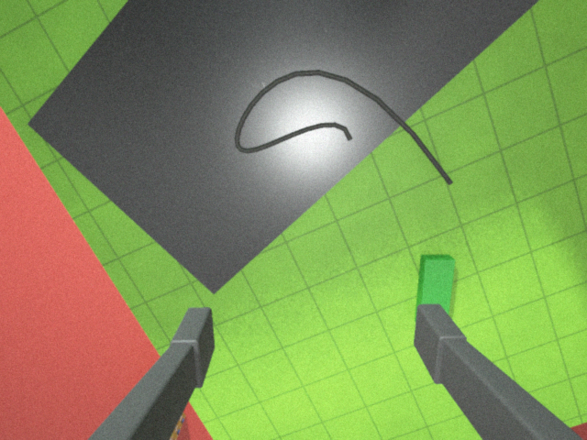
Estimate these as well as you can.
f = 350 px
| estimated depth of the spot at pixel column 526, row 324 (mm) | 388 |
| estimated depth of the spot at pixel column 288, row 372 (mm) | 409 |
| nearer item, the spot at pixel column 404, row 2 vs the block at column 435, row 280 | spot at pixel column 404, row 2 |
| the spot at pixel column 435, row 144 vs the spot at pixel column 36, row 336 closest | spot at pixel column 435, row 144 |
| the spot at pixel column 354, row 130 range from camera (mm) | 333 |
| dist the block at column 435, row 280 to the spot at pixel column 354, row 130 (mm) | 171 |
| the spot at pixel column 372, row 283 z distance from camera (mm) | 377 |
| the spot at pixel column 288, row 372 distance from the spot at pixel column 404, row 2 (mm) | 392 |
